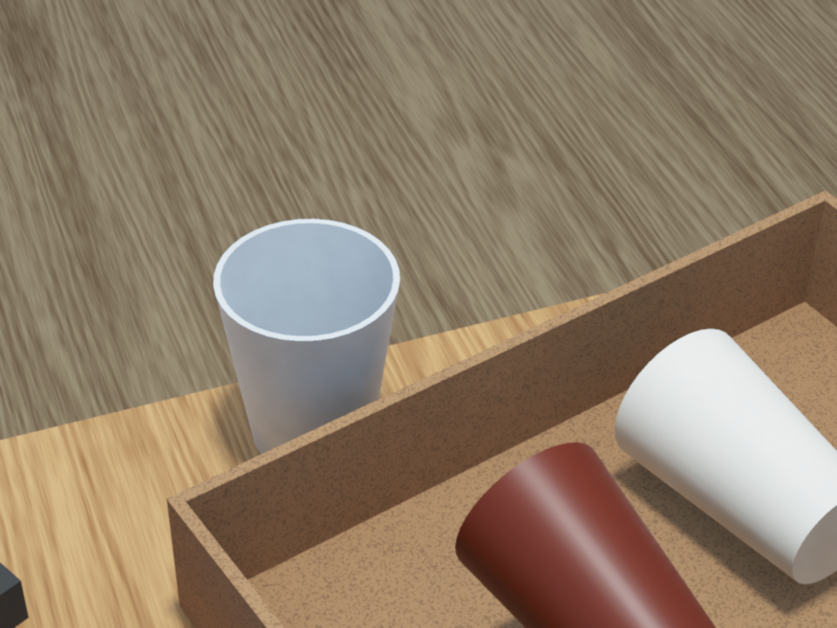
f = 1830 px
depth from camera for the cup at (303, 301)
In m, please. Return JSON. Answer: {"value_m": 0.9}
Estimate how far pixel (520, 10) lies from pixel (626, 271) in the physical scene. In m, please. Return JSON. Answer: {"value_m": 0.6}
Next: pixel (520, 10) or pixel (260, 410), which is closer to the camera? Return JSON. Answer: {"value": "pixel (260, 410)"}
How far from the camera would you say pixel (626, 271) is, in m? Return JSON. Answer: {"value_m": 2.2}
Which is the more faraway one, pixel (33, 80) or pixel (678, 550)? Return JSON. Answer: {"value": "pixel (33, 80)"}
